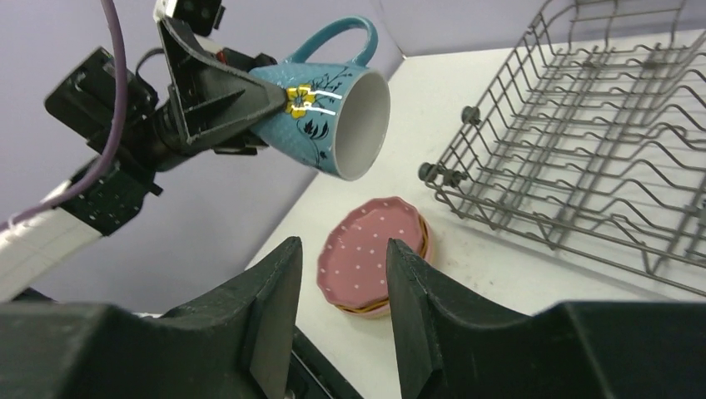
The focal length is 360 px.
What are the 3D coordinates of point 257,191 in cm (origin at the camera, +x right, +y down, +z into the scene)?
(-21.7, -1.7, 84.6)

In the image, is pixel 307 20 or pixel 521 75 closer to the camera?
pixel 521 75

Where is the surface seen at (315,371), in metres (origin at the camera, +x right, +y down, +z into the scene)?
(-0.054, 0.271, 0.563)

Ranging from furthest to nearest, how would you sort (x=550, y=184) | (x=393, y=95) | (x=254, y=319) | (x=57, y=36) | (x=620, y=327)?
(x=393, y=95) → (x=57, y=36) → (x=550, y=184) → (x=254, y=319) → (x=620, y=327)

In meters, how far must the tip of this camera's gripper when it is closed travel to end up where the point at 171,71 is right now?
0.204

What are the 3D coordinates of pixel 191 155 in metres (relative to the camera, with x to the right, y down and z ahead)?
(-0.154, -0.043, 0.349)

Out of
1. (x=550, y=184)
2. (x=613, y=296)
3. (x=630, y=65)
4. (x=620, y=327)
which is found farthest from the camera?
(x=630, y=65)

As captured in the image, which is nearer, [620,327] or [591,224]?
[620,327]

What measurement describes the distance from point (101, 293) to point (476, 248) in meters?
0.707

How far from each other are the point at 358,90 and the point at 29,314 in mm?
255

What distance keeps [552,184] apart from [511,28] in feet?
1.276

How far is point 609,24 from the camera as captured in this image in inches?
22.92

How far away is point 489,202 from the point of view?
0.543 metres

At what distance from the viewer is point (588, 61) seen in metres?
0.590

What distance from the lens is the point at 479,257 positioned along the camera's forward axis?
1.682 ft

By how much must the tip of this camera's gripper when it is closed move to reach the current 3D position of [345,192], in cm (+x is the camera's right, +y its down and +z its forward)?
(-0.8, -3.2, 64.5)

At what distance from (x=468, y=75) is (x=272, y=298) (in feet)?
2.598

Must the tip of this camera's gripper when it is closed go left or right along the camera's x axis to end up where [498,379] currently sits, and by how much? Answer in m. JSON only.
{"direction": "right", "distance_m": 0.022}

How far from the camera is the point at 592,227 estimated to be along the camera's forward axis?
0.440 meters

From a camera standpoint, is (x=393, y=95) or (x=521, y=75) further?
(x=393, y=95)

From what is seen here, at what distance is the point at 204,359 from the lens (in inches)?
1.98

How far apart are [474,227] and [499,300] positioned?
4.83 inches

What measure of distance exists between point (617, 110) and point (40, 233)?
2.379ft

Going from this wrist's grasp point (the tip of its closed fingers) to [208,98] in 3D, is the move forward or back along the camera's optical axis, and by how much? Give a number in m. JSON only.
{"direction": "forward", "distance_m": 0.124}

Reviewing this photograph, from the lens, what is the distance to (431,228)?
23.37 inches

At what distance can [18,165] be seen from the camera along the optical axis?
59.0 centimetres

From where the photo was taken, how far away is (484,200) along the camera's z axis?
0.493 m
